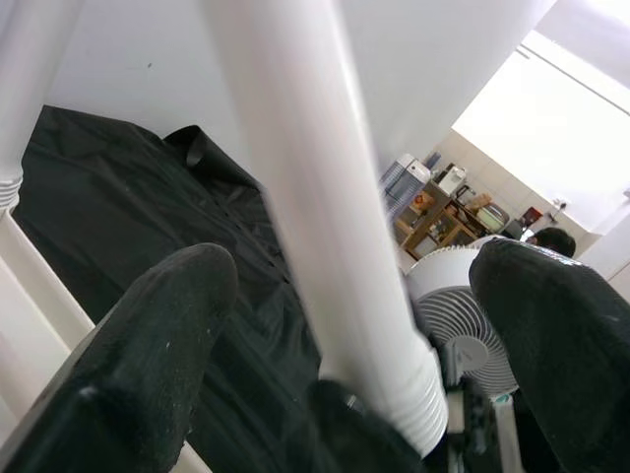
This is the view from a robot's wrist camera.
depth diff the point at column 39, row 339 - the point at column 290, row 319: -21.3 cm
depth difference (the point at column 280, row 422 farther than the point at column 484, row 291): 24.5 cm
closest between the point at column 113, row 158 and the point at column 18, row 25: the point at column 18, row 25
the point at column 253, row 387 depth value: 35.2 cm
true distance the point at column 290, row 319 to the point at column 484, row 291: 38.9 cm
